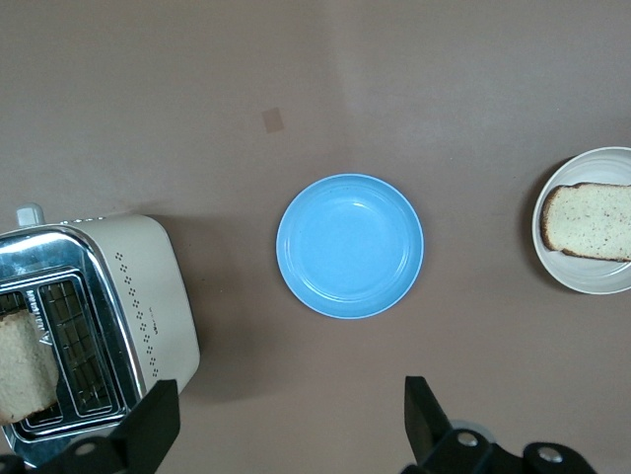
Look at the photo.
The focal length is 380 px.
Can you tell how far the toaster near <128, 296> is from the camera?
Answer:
392 mm
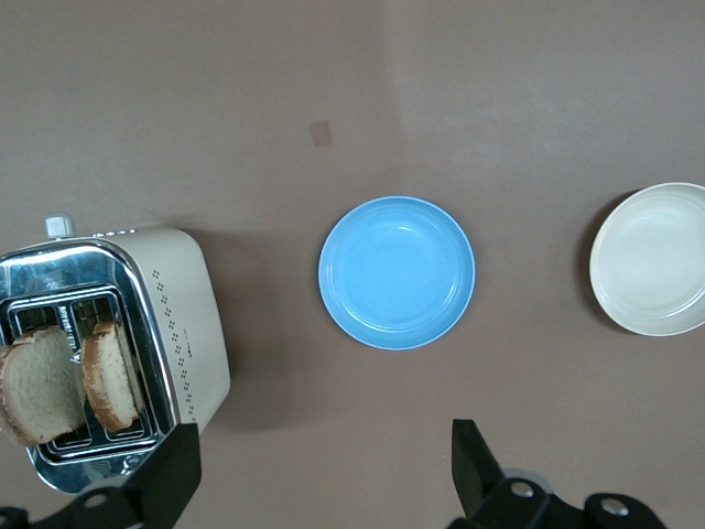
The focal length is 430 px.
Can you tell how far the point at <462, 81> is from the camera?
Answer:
529 mm
